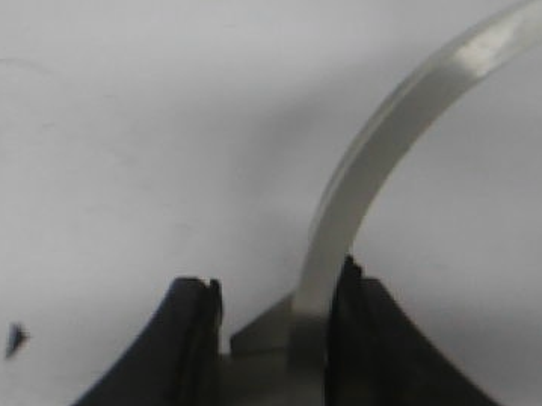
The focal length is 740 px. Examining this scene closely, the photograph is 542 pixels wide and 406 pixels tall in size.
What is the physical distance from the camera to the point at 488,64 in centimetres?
11.4

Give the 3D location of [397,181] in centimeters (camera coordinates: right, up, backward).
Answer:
(3.6, 0.6, -20.9)

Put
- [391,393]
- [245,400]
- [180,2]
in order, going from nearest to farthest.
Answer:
[391,393]
[245,400]
[180,2]

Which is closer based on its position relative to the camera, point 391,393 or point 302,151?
point 391,393

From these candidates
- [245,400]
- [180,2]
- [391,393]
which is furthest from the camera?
[180,2]

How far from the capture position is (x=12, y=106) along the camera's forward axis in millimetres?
208

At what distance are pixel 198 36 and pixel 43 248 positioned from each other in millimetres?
74

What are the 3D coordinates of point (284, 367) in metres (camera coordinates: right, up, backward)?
(0.002, -0.028, -0.130)

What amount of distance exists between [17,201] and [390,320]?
0.135 m

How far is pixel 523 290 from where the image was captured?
210 mm

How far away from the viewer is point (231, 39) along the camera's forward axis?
8.14 inches

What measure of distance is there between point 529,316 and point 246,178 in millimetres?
88

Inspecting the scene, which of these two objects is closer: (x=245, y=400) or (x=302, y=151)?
(x=245, y=400)

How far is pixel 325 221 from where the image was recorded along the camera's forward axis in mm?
119

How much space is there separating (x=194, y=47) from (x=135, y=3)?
0.021 metres

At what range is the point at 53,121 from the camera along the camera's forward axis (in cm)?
20.8

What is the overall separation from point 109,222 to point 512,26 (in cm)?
13.2

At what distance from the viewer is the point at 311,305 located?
0.397ft

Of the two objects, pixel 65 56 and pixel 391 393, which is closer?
pixel 391 393

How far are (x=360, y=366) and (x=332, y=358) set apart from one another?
2.0cm

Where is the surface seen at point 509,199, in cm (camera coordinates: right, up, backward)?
(6.7, 0.1, -20.9)

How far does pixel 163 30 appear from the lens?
20.7cm

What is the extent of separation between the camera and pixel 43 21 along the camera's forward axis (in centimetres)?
20.7
